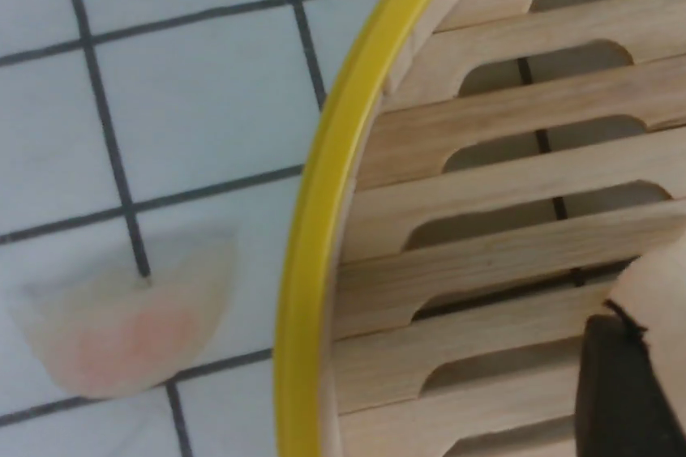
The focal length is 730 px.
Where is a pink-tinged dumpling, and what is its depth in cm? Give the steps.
Pixel: (118, 328)
Endpoints: (34, 354), (227, 303)
Size in the image = √((227 - 34)² + (354 - 303)²) = 200 px
Physical size ≈ 4.5 cm
Distance from the camera = focal length · physical size / size in the image = 730 · 4.5 / 200 = 16.4 cm
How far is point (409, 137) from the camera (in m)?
0.149
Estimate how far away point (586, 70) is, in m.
0.157
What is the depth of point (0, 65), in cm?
17.7
